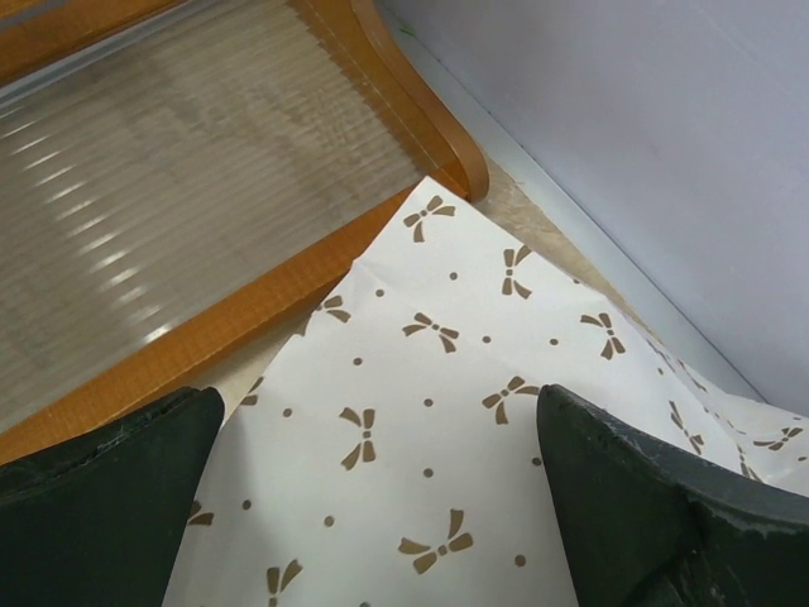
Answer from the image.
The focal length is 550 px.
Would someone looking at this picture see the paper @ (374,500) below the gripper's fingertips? yes
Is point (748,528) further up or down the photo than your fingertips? down
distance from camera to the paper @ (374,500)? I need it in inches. 5.4
